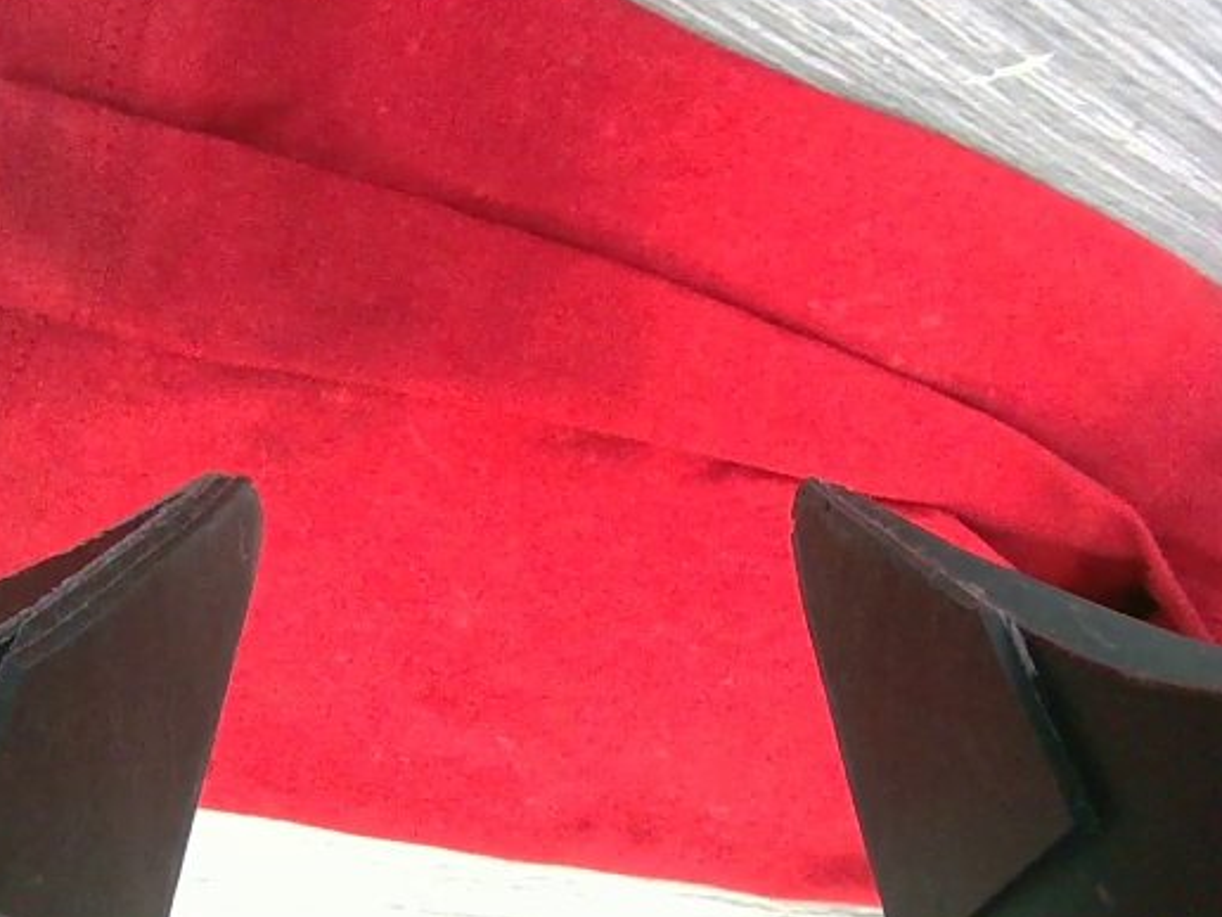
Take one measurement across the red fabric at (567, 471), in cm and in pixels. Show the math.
Real size: about 21.0 cm
Opposite edges: (429, 840), (724, 52)
Apparent size = sqrt((724 - 429)^2 + (840 - 52)^2) = 841 px
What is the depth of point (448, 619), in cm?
22.8
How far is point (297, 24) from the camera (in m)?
0.17
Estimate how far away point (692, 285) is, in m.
0.22
